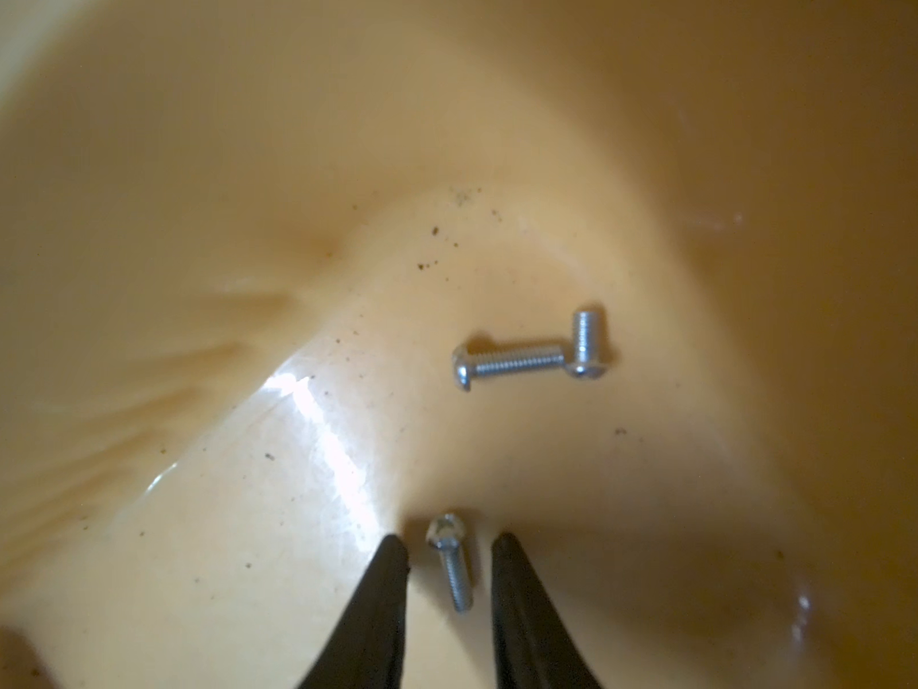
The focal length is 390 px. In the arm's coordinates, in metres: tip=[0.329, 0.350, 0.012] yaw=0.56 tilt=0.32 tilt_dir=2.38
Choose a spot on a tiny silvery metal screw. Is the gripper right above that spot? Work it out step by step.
Tiny silvery metal screw: pixel (445, 529)
Spot straight below the gripper: (445, 564)
Offset right in the image ≈ 0.000 m
Offset up in the image ≈ 0.011 m
Image right, in the arm's axes = (cos(yaw), sin(yaw)) = (cos(0.56), sin(0.56)) = (0.847, 0.531)
Image up, in the arm's axes = (-sin(yaw), cos(yaw)) = (-0.531, 0.847)
Move = offset right × image right + offset up × image up = 0.000 × (0.847, 0.531) + 0.011 × (-0.531, 0.847) = (-0.006, 0.009) m
Goal = tip + move = (0.329, 0.350) + (-0.006, 0.009) = (0.323, 0.359) m
Distance to move = √((-0.006)² + 0.009²) = 0.011 m
Lined up (within 0.02 m)? 0.011 < 0.02, so yes
